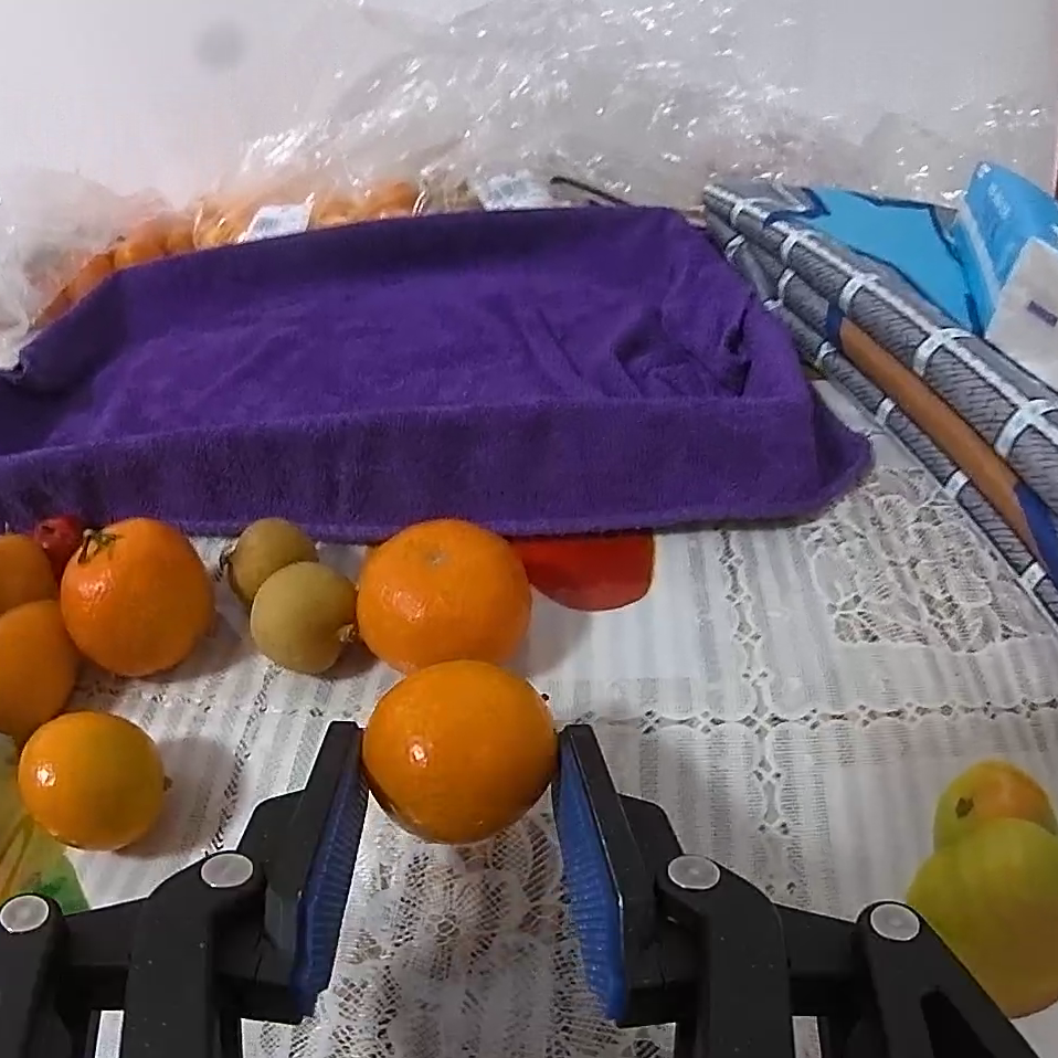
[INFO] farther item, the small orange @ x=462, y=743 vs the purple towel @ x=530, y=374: purple towel
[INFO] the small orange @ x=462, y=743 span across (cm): 3.1
